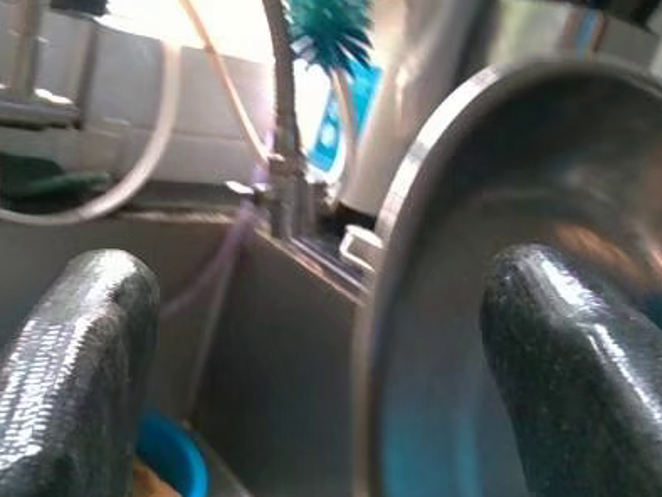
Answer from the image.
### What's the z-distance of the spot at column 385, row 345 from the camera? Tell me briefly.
The camera is 11.4cm from the spot at column 385, row 345.

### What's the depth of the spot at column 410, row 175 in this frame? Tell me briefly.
About 12.5cm from the camera.

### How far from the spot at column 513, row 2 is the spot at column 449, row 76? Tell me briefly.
Best guess: 7.1cm.

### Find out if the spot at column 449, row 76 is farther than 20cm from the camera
Yes.

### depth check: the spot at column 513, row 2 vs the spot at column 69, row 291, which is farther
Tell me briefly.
The spot at column 513, row 2 is the farther one.

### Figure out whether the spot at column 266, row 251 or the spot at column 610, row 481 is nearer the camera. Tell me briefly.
The spot at column 610, row 481 is nearer.

